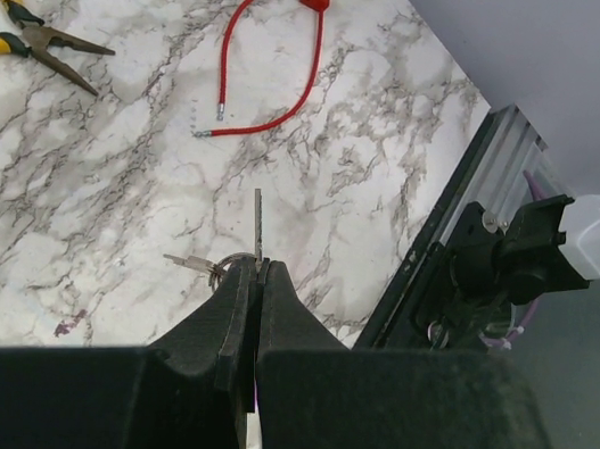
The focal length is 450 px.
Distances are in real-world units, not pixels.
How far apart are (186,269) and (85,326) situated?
8.7 centimetres

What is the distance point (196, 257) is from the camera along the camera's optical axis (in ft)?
1.226

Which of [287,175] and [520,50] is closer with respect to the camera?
[287,175]

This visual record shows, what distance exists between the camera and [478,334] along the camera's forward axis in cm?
52.9

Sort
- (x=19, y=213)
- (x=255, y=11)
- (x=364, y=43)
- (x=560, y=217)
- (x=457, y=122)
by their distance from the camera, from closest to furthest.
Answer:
(x=19, y=213) < (x=560, y=217) < (x=255, y=11) < (x=364, y=43) < (x=457, y=122)

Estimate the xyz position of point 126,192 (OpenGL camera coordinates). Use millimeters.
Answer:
(-140, 26, -354)

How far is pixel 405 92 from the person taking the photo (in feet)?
1.862

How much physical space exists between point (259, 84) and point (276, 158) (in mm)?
79

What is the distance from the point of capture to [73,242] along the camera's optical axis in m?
0.325

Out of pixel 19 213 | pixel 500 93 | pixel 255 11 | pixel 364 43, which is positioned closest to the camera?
pixel 19 213

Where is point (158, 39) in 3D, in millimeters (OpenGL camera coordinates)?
(-130, 170, -399)

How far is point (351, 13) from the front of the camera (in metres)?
0.546

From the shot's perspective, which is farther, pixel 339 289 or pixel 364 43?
pixel 364 43

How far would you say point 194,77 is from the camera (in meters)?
0.410

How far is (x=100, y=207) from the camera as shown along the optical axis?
0.341 metres

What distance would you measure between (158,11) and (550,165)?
2.007 ft

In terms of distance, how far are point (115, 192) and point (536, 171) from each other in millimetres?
610

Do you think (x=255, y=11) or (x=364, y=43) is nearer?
(x=255, y=11)

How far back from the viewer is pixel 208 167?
15.68 inches

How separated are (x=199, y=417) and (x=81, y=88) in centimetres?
36.8

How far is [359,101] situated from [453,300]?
0.827 feet

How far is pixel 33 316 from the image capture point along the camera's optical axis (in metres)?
0.302

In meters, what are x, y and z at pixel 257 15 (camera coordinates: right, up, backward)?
(-0.045, 0.223, -0.467)
